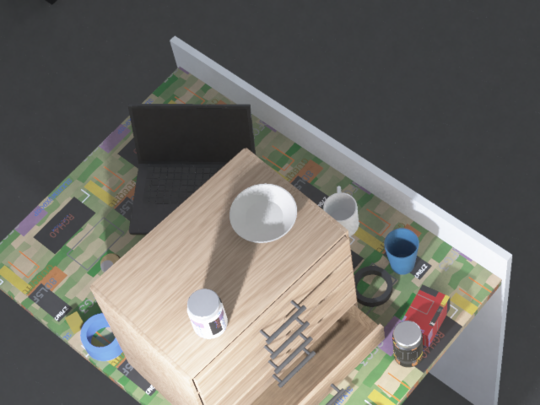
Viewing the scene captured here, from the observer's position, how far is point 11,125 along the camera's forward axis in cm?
474.2

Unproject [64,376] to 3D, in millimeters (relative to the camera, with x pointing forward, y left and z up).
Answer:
(4217, 659, -559)

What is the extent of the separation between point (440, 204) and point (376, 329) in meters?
1.36

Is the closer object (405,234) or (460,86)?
(405,234)

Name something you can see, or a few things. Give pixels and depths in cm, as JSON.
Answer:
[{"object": "mug", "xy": [342, 210], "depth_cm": 334.4}]

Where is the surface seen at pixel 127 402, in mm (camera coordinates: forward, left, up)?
(4149, 449, -630)

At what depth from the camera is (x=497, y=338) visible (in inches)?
137.86

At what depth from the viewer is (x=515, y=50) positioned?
183.48 inches

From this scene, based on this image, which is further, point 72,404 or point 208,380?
point 72,404

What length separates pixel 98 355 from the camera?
318.5cm

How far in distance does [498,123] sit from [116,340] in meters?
1.86

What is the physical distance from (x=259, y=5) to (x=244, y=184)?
2075 mm

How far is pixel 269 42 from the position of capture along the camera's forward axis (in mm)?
4800

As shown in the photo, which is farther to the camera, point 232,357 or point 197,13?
point 197,13

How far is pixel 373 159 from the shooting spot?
4497 mm

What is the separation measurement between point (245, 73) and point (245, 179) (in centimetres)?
184.6

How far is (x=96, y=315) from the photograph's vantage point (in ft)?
10.57

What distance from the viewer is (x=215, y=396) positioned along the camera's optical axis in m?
2.83
